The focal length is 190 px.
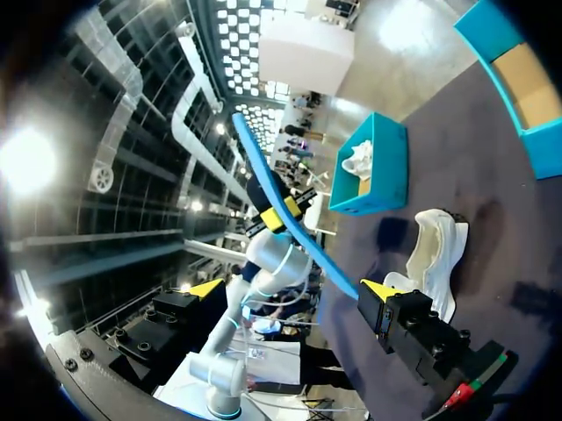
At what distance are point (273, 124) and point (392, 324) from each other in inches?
318.32

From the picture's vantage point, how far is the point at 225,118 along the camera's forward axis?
7018mm

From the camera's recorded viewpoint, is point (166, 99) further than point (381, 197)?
Yes

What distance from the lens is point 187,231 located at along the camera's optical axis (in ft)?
21.551

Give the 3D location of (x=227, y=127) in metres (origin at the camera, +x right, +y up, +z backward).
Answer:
(-2.959, 3.978, -7.308)

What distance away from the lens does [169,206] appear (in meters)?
5.329

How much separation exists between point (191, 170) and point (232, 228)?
3143 millimetres

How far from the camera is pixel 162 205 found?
16.427 feet

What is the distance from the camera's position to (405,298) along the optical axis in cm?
6.9

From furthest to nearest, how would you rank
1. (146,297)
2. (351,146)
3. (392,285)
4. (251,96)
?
(251,96) → (146,297) → (351,146) → (392,285)

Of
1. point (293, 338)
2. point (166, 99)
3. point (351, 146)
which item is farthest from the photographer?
point (166, 99)

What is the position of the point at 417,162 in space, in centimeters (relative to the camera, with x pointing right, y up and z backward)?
(37.2, 15.9, -44.8)

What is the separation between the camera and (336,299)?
823 mm

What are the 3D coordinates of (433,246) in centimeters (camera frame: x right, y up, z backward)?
(30.1, -6.6, -31.1)

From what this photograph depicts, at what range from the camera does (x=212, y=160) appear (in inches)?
270.90

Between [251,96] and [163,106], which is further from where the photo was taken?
[251,96]

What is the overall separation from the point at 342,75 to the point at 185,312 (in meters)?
6.211

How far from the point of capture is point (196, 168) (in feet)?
20.711

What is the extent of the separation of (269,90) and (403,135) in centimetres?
739.0

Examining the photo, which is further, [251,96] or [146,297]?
[251,96]

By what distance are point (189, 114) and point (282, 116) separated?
3.698m

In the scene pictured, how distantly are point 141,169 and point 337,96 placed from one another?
6257 mm

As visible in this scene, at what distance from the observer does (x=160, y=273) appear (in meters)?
5.004
